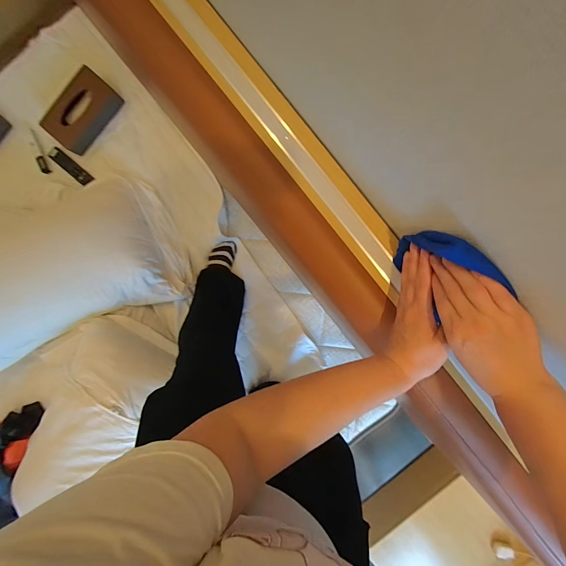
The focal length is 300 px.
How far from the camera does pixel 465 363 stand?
0.300 metres

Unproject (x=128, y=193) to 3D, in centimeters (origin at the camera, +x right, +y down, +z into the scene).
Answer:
(-54.1, -31.5, 106.5)

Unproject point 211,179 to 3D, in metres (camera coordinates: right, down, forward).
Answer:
(-0.254, -0.370, 1.084)

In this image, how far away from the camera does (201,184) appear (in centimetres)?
108.2

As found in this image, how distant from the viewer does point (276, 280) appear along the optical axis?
1.089 meters

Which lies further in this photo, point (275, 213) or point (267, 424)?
point (275, 213)

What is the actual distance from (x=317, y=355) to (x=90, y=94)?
1175 millimetres

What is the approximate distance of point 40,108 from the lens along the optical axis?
110.9cm

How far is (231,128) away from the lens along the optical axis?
44.6 cm

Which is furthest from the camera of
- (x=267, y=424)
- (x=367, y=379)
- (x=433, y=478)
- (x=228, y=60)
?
(x=433, y=478)

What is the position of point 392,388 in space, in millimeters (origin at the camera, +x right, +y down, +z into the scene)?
(126, 122, 349)

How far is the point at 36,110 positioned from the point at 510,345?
153.9cm

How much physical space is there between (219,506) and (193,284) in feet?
3.105

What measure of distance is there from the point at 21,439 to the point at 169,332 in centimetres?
59.9

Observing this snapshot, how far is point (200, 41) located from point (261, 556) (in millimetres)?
568

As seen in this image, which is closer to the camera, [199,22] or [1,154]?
[199,22]

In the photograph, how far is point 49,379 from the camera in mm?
1060

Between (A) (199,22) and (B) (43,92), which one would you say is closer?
(A) (199,22)

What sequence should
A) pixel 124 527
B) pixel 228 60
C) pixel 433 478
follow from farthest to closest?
1. pixel 433 478
2. pixel 228 60
3. pixel 124 527

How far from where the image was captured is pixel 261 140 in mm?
434

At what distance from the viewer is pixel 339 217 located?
0.437 metres

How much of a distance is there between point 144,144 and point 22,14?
0.759m

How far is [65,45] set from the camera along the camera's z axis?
1.062 meters
